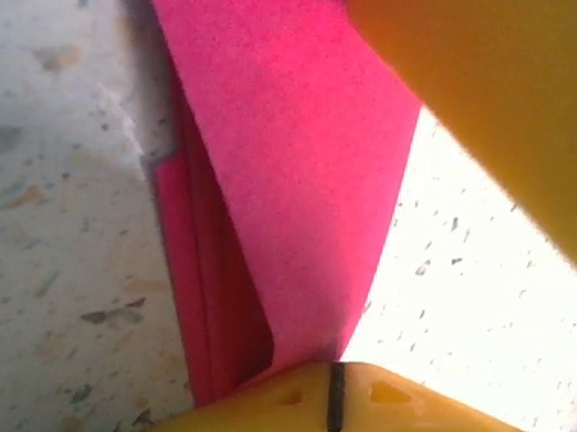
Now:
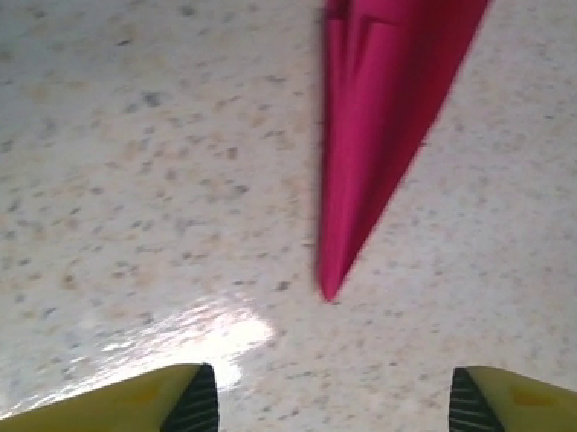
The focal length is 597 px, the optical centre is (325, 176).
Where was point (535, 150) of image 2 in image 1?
out of view
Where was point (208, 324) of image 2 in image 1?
out of view
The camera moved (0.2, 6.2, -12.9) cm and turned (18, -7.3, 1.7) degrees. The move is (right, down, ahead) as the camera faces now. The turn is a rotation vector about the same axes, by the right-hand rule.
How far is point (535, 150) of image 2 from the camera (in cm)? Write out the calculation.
Same point in image 1: out of view, so can't triangulate
Depth ≈ 27.8 cm
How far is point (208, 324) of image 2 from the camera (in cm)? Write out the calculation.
Same point in image 1: out of view, so can't triangulate
Depth ≈ 18.0 cm
